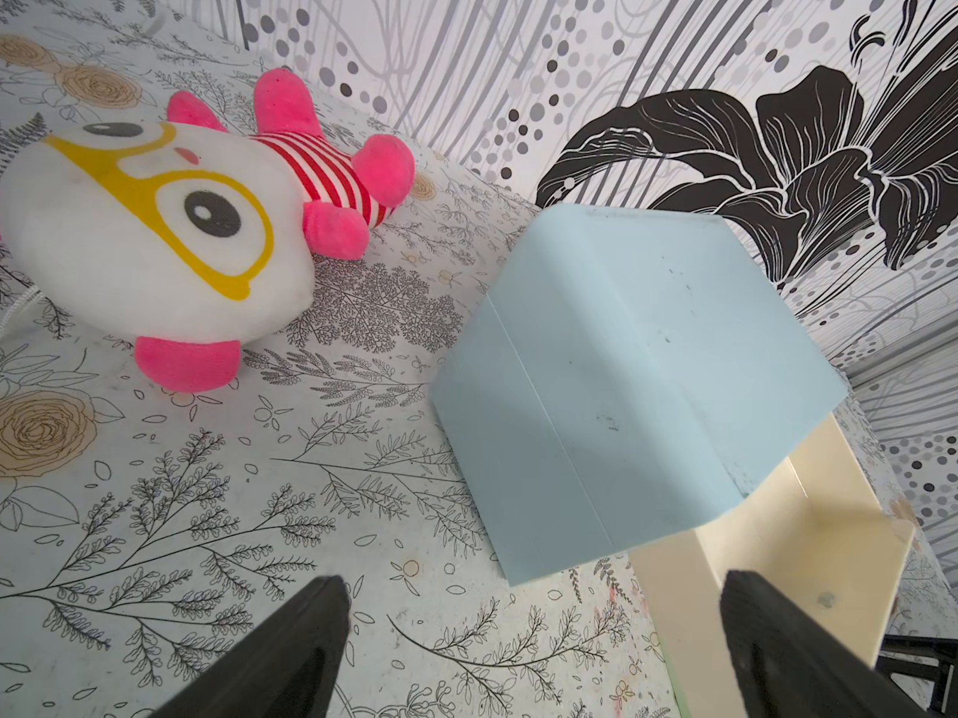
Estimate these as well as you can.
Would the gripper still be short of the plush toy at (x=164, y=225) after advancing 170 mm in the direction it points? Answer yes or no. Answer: no
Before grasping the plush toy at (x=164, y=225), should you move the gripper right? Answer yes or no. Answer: no
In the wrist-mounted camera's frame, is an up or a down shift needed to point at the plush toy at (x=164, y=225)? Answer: up
